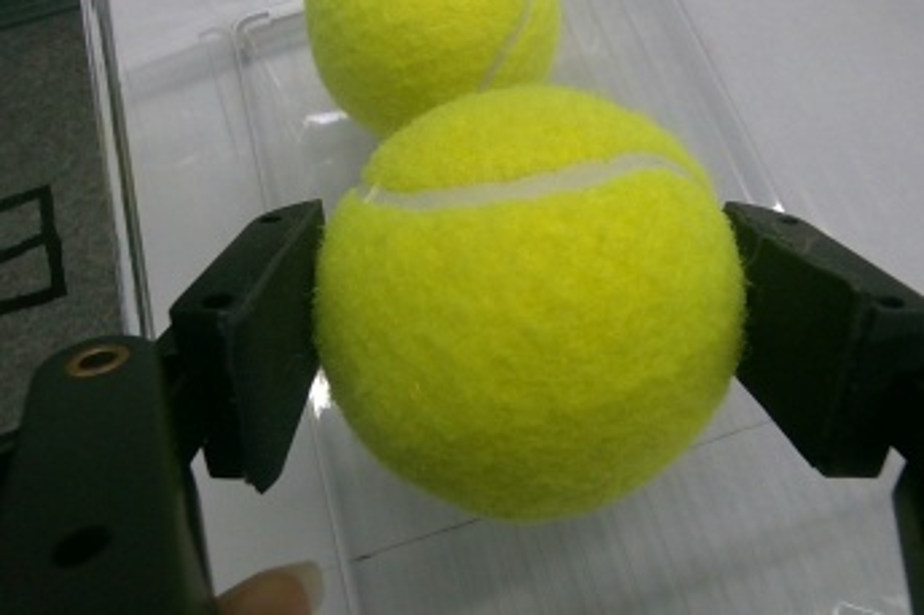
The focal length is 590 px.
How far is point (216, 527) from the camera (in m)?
0.155
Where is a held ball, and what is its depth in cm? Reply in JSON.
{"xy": [431, 38], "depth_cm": 12.9}
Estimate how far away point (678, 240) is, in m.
0.080
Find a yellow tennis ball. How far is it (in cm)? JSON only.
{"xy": [530, 302], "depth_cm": 7.5}
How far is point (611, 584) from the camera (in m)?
0.144
